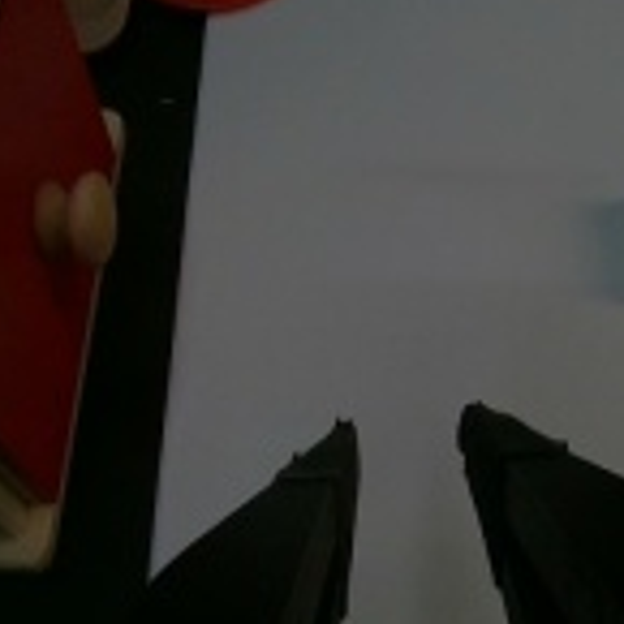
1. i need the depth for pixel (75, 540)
It's 0.244 metres away.
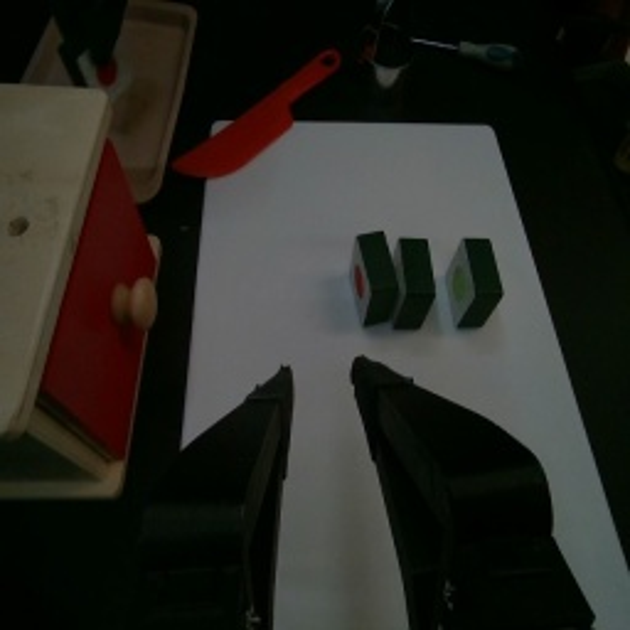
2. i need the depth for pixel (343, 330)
It's 0.283 metres away.
